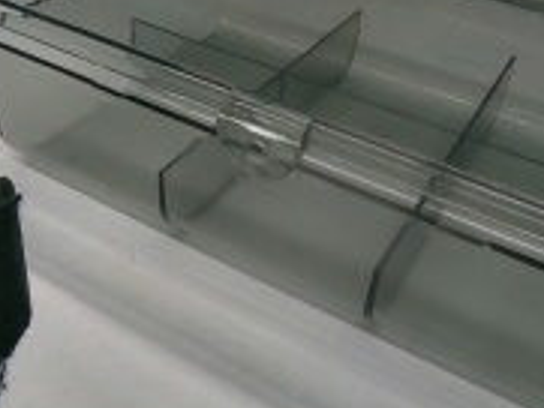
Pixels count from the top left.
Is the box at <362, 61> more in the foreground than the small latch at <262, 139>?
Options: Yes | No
No
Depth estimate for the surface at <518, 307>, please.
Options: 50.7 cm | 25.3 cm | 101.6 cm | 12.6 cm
12.6 cm
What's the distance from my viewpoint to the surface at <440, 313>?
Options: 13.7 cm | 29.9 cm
13.7 cm
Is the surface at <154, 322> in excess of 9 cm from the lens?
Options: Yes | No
Yes
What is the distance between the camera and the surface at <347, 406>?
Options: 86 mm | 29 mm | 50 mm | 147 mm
147 mm
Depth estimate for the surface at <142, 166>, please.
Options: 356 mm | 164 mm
164 mm
